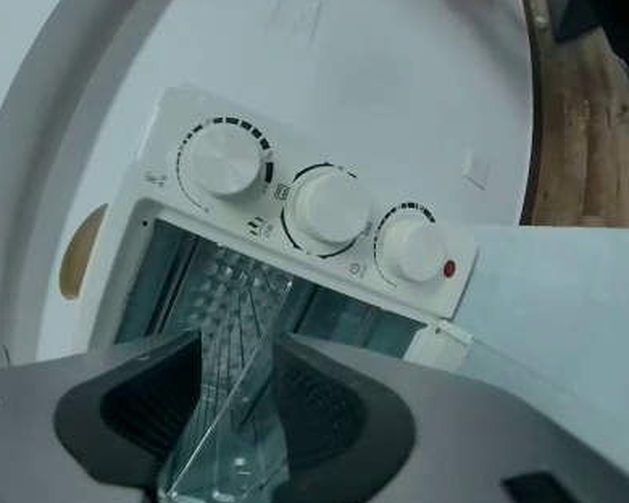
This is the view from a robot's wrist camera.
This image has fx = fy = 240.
* **the spot at column 76, row 139 depth estimate:** 32.1 centimeters
* **the spot at column 273, row 89 to the spot at column 402, row 229 dist:** 48.0 centimeters
* **estimated depth of the spot at column 52, row 303:** 36.3 centimeters
* **sensor-to-spot at column 37, row 247 distance:** 32.8 centimeters
* **the spot at column 273, row 89 camera range:** 46.1 centimeters
* **more distant of the spot at column 336, row 123 / the spot at column 402, row 229:** The spot at column 336, row 123
